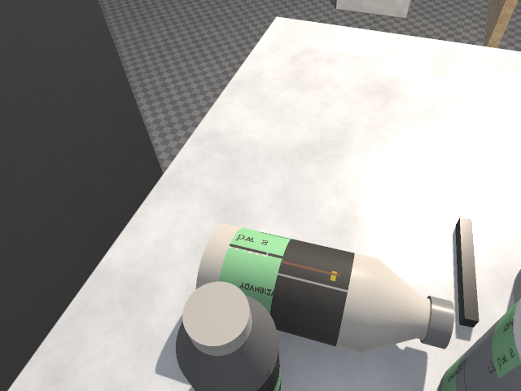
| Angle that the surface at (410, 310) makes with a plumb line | 56 deg |
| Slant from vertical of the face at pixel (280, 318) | 19 deg |
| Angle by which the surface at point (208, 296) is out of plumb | 90 deg |
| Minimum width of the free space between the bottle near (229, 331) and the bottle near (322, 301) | 0.5 cm |
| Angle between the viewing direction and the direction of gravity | 39 deg |
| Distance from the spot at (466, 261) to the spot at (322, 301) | 13.2 cm |
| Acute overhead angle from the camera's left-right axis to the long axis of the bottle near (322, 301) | 17 deg |
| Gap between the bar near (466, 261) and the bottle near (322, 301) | 2.0 cm |
